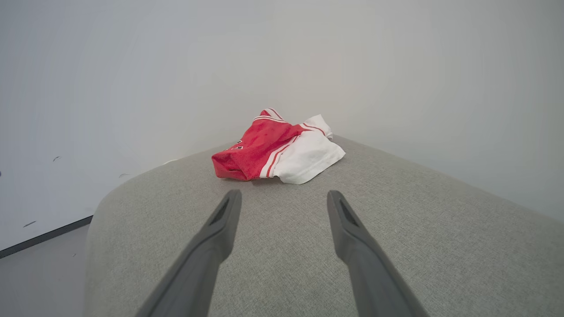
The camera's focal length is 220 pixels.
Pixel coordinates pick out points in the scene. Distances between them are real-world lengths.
Input: Can you estimate how far point column 521, row 77 is from point column 450, row 264?
Output: 405 mm
Input: How far from the camera would you say point column 367, row 243 is?
Output: 75 mm
Input: Point column 171, row 189 or point column 128, row 227: which one is nearer the camera?
Output: Point column 128, row 227
Input: Given point column 343, row 209 and point column 488, row 155, return the one closer to the camera.
Output: Point column 343, row 209
Input: Estimate the distance between the camera and point column 521, row 77.
Output: 356 mm
